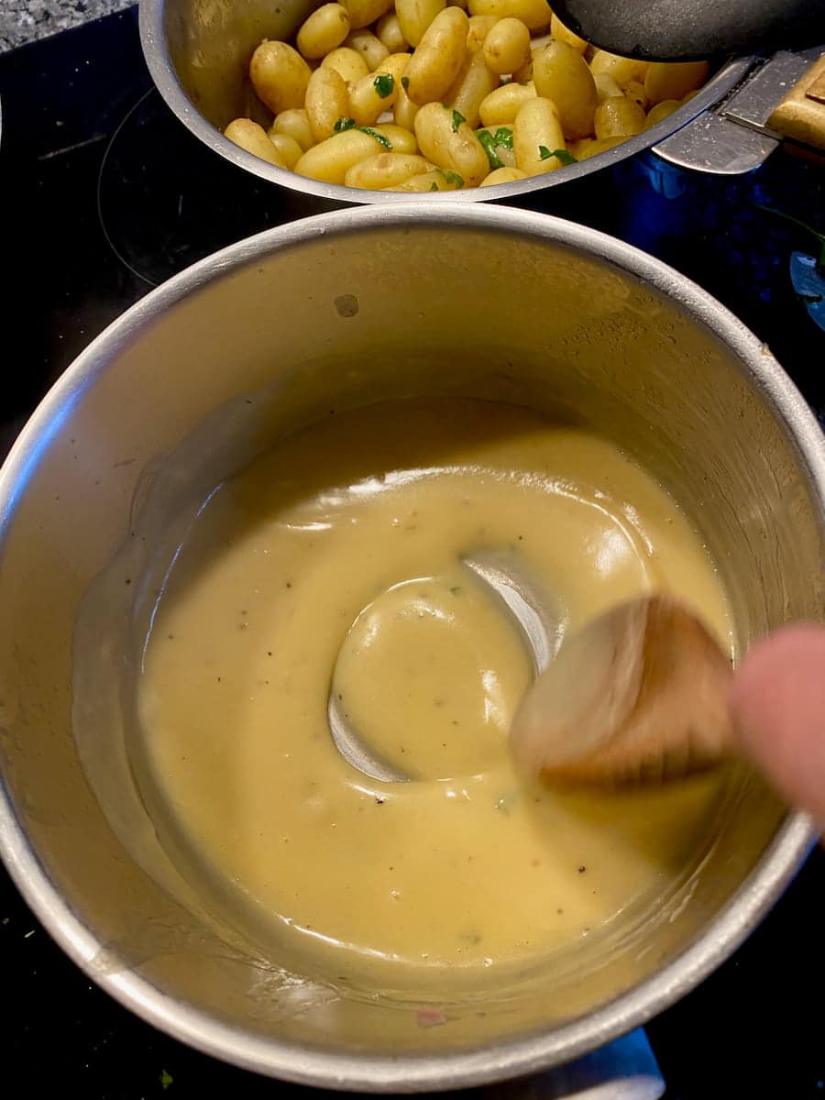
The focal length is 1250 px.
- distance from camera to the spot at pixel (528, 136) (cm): 41.8
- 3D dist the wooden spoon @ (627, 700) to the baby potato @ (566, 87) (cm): 22.7
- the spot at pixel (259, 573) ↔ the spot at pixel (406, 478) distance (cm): 5.7
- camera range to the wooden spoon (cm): 31.5
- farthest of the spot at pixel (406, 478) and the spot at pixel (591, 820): spot at pixel (406, 478)
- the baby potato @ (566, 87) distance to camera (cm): 42.9
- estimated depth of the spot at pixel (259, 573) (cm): 39.2
